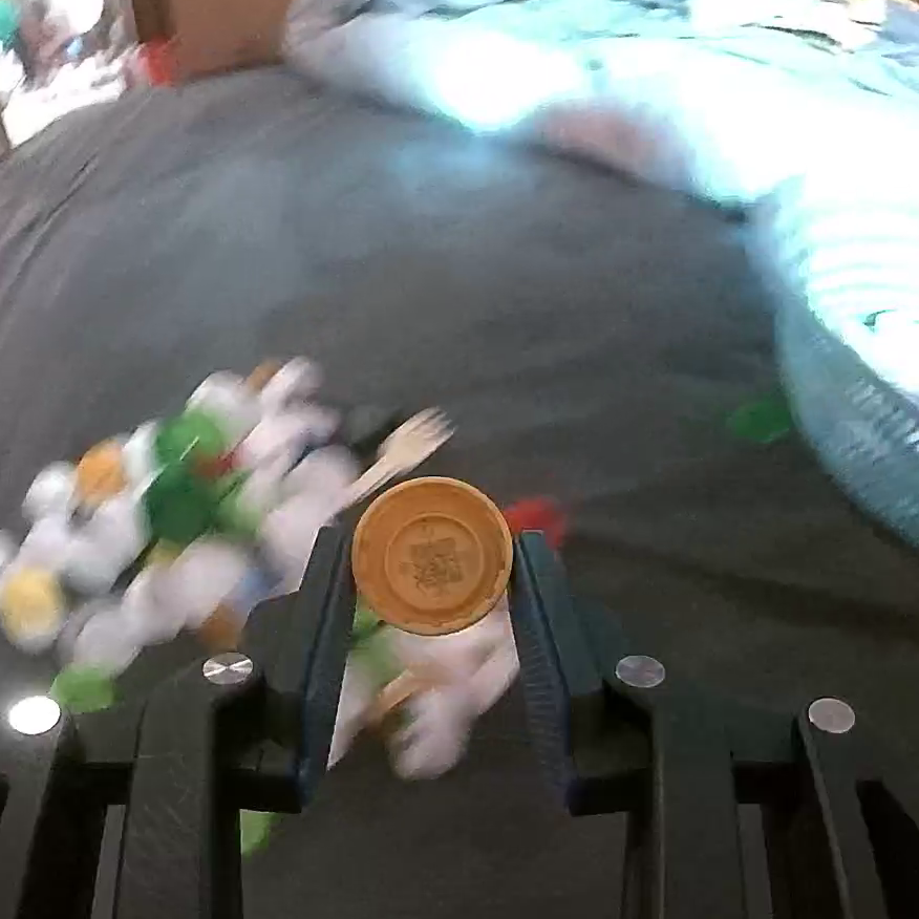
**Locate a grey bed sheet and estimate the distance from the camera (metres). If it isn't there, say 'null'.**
(333, 264), 0.515 meters

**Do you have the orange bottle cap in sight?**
Yes.

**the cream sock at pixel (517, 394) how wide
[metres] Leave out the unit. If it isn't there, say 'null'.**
null

